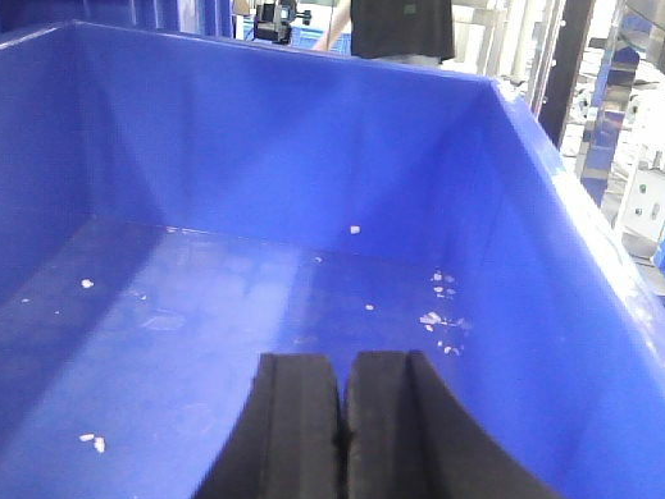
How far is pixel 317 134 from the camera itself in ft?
1.647

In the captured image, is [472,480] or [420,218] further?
[420,218]

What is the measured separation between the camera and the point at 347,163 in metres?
0.510

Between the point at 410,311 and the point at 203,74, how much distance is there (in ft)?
0.797

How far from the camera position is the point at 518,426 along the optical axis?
0.301m

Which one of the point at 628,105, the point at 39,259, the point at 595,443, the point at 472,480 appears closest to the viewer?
the point at 472,480

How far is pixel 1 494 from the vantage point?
1.033ft

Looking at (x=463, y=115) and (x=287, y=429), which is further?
(x=463, y=115)

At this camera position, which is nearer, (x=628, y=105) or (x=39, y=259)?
(x=39, y=259)

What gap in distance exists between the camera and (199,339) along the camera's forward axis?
428mm

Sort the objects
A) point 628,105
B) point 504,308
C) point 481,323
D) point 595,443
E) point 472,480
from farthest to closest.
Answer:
point 628,105
point 481,323
point 504,308
point 595,443
point 472,480

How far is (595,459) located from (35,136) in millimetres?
404

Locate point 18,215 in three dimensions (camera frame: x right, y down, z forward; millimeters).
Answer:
(-214, -23, 439)

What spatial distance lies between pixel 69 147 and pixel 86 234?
0.072 m

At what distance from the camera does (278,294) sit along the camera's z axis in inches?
19.04

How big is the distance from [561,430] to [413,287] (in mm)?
270

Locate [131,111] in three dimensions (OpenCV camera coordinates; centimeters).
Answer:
(-16.1, -11.0, 50.8)

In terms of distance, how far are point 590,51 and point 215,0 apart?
480mm

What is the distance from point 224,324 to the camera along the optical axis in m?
0.446

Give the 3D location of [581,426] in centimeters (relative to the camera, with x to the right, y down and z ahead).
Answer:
(8.9, 6.3, 22.9)

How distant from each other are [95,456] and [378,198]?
0.286m

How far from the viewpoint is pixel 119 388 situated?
0.382 m

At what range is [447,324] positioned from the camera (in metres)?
0.475
